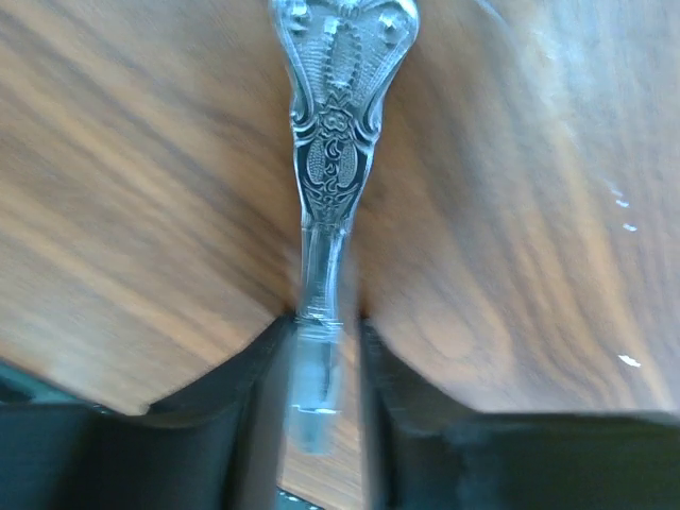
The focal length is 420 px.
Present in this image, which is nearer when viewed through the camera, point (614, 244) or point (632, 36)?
point (632, 36)

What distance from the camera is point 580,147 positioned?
98 millimetres

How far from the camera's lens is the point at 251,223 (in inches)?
4.67

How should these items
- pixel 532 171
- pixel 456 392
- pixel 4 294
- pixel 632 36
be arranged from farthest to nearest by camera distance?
pixel 456 392 → pixel 4 294 → pixel 532 171 → pixel 632 36

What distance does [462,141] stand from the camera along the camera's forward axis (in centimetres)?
9.8

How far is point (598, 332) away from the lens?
0.485 feet

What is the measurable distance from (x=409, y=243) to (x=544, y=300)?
5.3 centimetres

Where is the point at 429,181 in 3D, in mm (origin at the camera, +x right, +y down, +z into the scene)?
(21, -20, 106)

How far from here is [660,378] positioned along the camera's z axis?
0.552 ft

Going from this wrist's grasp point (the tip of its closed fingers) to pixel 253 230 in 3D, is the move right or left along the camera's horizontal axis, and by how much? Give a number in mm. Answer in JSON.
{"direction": "left", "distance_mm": 19}

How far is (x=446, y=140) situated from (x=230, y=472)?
83 millimetres

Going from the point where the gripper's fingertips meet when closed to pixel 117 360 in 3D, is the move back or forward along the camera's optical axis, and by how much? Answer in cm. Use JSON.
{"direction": "forward", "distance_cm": 2.6}

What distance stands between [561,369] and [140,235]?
0.16 metres

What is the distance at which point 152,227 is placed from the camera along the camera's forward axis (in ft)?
0.40

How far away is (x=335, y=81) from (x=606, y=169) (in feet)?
0.23

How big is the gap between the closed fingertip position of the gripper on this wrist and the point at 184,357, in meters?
0.07

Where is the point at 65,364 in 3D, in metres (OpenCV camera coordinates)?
(-0.123, 0.047, 0.179)

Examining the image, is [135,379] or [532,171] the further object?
[135,379]

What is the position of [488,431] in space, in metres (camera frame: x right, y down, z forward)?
(0.011, 0.014, 0.033)

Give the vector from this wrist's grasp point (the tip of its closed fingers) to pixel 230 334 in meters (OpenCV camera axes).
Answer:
(-0.036, 0.004, 0.009)

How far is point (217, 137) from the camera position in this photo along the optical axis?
0.10 metres

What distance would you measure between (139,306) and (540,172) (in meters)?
0.14

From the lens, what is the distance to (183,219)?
118mm

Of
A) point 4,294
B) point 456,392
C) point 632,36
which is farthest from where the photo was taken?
point 456,392

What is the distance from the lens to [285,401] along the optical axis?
138mm

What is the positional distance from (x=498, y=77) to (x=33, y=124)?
0.11 meters
